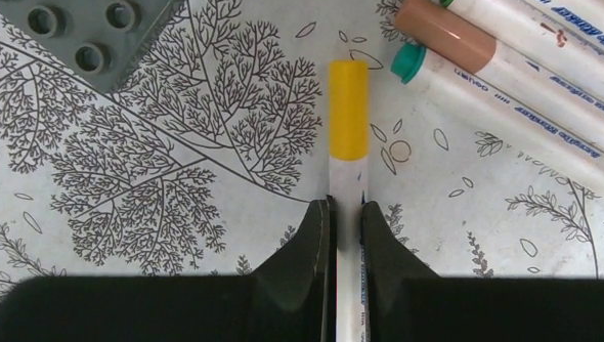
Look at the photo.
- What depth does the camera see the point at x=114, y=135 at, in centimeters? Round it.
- 15 centimeters
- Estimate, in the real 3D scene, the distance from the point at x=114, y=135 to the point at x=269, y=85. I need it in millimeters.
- 55 millimeters
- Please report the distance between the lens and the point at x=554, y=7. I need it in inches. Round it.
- 5 inches
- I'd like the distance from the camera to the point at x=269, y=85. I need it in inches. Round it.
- 6 inches
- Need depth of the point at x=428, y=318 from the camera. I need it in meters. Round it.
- 0.03 meters
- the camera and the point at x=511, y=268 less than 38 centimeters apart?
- yes
